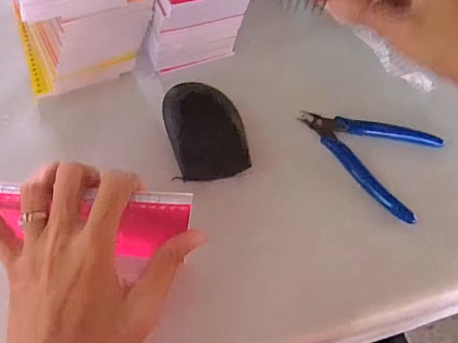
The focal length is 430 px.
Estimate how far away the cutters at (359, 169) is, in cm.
37.8
